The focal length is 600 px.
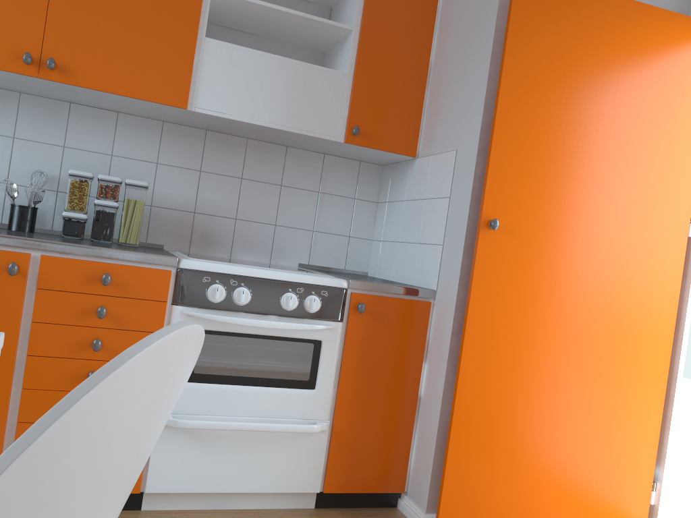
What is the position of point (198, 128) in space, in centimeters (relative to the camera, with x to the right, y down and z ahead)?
(-57, -55, 264)

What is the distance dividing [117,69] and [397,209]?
130 centimetres

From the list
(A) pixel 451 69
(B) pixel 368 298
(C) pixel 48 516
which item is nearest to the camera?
(C) pixel 48 516

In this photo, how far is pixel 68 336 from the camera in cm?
188

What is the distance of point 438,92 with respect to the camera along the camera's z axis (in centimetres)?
252

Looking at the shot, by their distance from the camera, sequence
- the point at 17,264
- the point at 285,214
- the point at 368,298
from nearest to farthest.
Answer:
the point at 17,264 < the point at 368,298 < the point at 285,214

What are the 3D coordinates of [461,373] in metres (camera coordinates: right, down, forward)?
(0.46, 0.42, 2.07)

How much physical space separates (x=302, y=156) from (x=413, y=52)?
68 cm

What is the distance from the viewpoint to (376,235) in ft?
9.54

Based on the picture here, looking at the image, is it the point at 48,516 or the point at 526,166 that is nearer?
the point at 48,516

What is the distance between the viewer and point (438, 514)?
6.81 ft

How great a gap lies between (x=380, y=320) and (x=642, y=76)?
1.33 meters

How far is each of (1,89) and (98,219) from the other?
2.17 ft

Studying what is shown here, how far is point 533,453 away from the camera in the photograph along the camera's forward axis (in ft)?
7.07

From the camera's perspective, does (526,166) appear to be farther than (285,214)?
No

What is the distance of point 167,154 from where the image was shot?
2.60m

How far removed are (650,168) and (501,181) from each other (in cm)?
62

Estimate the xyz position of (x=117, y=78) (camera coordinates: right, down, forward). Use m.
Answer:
(-0.77, -0.64, 2.19)

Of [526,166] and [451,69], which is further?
[451,69]

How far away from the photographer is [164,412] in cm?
60

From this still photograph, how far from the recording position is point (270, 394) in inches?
83.1

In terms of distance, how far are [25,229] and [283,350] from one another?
107cm

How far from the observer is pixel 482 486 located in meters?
2.11
